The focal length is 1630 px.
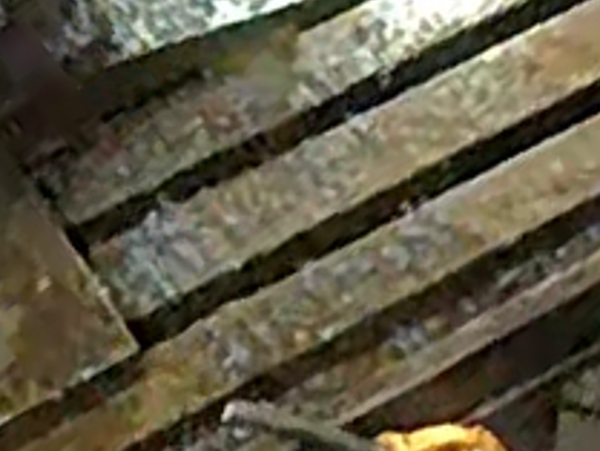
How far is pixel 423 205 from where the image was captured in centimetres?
59.5

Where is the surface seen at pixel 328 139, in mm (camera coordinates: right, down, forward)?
(11, -33, 619)

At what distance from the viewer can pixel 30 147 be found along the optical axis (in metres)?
0.607

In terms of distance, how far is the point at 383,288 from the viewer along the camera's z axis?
1.892 ft

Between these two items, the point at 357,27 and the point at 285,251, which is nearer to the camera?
the point at 285,251

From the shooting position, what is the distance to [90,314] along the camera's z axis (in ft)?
1.840

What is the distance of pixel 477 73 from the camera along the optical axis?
0.638m

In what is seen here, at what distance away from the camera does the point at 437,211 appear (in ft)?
1.944

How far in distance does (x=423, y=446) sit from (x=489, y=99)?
0.150 m

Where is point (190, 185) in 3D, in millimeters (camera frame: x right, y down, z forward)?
(-41, -15, 611)

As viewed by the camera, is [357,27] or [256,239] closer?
[256,239]

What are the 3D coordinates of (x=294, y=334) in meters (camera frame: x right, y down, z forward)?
(-0.002, 0.038, 0.569)

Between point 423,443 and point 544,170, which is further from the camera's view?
point 544,170

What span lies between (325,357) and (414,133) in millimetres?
101

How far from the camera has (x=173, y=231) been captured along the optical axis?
0.596m

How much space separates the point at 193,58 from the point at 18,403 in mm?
168

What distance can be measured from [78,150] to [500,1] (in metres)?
0.184

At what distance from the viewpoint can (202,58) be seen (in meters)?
0.643

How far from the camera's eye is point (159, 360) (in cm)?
56.7

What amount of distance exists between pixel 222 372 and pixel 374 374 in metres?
0.053

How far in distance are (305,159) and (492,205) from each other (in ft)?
0.241
